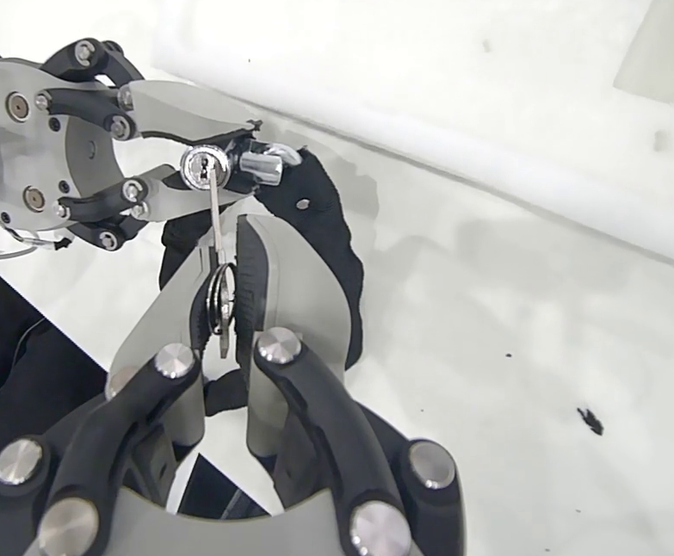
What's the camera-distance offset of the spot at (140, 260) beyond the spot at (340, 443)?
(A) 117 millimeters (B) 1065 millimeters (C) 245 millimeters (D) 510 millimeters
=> C
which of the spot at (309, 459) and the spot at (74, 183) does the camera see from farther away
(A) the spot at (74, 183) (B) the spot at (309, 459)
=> A
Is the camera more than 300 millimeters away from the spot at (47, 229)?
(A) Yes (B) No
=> B
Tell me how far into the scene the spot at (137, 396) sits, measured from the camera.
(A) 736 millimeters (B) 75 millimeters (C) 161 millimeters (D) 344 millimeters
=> B
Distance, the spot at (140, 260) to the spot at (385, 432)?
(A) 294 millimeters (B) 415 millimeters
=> A
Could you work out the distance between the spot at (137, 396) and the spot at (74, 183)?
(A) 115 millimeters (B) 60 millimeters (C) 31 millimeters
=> A
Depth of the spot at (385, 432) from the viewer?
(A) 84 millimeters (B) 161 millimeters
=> A
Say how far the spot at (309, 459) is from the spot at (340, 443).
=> 9 millimeters
